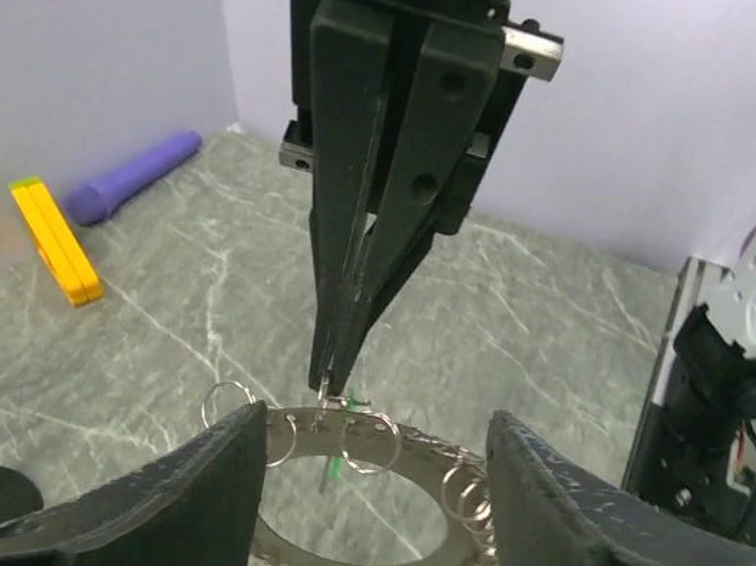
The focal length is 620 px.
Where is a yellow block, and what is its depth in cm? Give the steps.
Location: (62, 257)
Edges: (19, 180), (89, 302)
Size in pixels = √((89 - 19)² + (302 - 180)²) = 141 px
True size ≈ 14.7 cm
Distance = focal length × true size / size in pixels = 620 × 14.7 / 141 = 64.6 cm
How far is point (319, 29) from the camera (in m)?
0.162
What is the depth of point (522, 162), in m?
0.814
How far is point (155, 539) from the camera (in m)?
0.082
